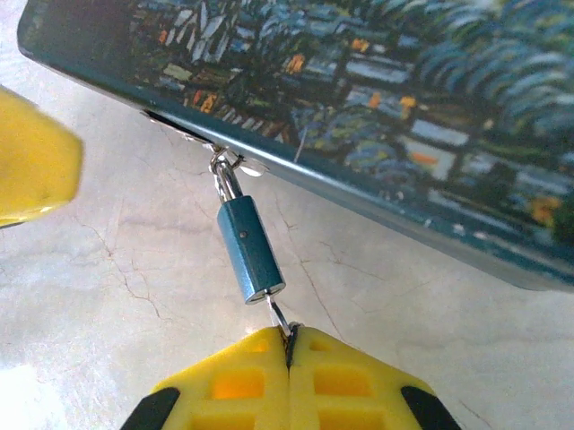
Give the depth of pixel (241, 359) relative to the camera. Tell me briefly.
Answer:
Around 74 millimeters.
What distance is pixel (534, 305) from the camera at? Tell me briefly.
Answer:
Pixel (534, 305) sits about 92 millimeters away.
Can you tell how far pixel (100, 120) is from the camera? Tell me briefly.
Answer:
It's about 220 millimeters away.
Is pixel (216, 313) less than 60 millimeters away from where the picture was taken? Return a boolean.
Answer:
false
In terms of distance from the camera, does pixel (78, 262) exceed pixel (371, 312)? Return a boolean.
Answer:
true
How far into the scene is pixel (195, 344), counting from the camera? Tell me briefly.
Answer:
Looks like 146 millimeters.
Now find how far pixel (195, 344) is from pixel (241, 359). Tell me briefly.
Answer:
Approximately 80 millimeters.
